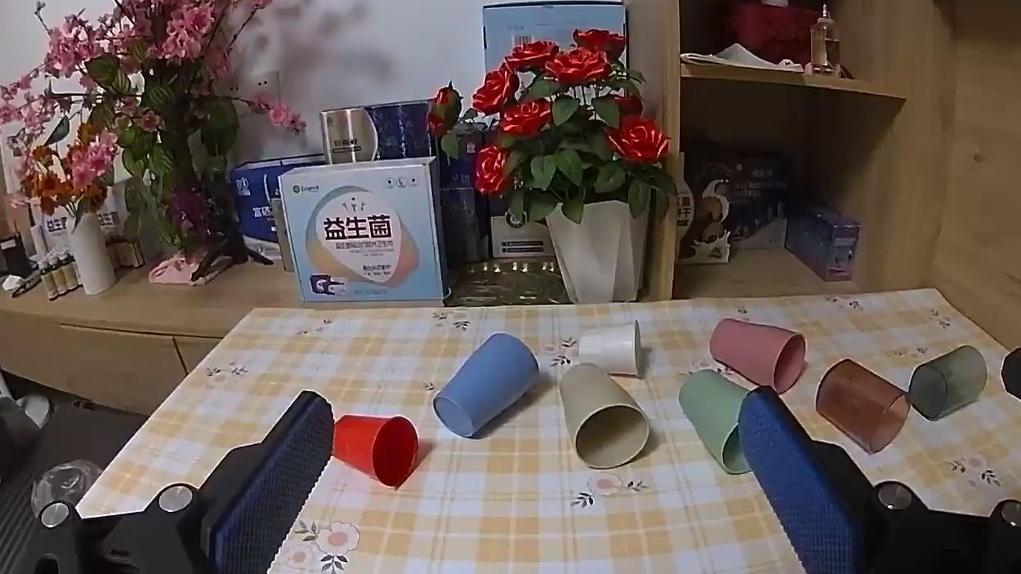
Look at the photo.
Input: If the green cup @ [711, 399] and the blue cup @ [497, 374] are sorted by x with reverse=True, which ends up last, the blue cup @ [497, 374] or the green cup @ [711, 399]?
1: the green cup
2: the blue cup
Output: 2
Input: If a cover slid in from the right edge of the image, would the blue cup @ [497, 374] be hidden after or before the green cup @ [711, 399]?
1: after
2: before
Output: 1
